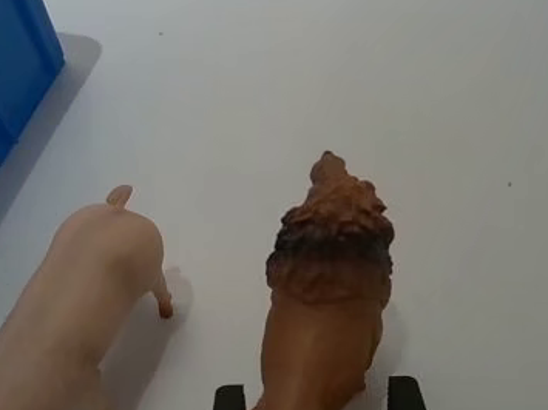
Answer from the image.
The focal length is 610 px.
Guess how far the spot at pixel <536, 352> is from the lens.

About 19.6 cm.

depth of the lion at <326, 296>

About 15.7 cm.

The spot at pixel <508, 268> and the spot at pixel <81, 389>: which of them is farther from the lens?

The spot at pixel <508, 268>.

